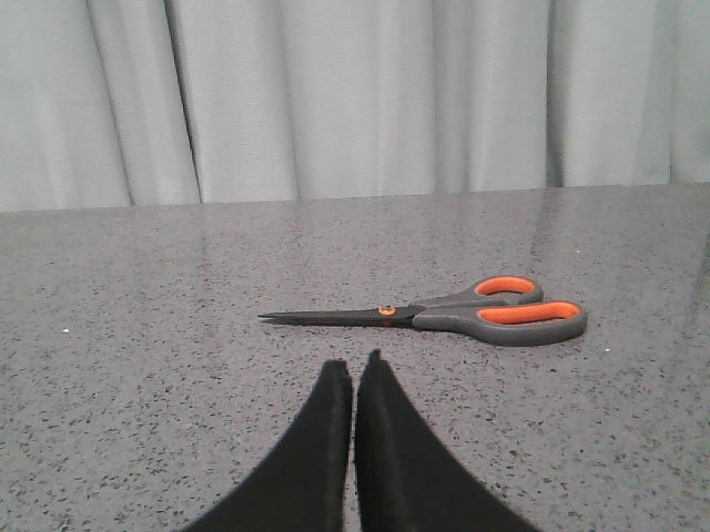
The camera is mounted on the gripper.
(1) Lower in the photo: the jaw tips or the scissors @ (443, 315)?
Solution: The jaw tips.
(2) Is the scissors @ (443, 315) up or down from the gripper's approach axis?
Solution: Down.
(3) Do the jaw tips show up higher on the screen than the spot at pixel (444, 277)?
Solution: No.
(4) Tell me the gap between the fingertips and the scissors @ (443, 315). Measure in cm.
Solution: 22.6 centimeters.
